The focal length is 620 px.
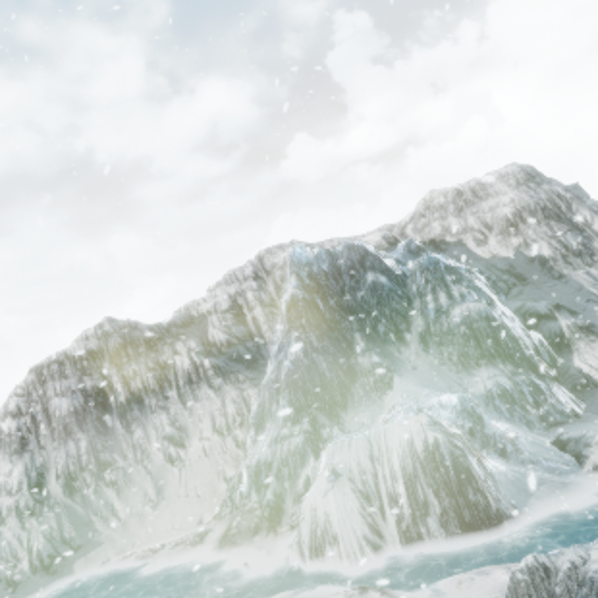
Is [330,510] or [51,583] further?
[51,583]

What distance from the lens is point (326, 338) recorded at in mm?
14236

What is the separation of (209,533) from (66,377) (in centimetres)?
697

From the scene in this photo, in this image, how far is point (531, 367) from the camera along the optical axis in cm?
1252

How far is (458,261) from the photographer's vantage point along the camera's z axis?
17892mm

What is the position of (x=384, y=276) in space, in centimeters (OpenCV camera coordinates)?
(200, -44, 1582)

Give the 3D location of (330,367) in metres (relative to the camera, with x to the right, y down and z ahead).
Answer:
(0.62, 1.56, 13.55)

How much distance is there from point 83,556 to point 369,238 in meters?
13.1

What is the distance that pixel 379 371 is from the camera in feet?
42.8

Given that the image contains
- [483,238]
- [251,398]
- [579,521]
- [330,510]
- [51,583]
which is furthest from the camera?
[483,238]

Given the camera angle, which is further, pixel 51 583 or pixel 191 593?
pixel 51 583

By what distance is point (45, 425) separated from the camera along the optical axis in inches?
581

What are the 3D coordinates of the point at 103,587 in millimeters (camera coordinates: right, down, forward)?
(-3624, 5359, 10513)

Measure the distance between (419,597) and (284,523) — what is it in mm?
3906

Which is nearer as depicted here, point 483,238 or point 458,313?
point 458,313

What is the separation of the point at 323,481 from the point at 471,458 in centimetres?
214

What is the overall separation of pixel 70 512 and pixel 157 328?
6.04 meters

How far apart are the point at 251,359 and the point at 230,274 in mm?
4138

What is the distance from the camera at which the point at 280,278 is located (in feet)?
63.4

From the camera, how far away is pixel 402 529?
326 inches

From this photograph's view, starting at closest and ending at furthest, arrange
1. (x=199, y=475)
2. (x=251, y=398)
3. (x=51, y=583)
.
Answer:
(x=51, y=583) < (x=199, y=475) < (x=251, y=398)

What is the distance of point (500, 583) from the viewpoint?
6388mm

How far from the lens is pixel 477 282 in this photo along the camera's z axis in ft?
49.5
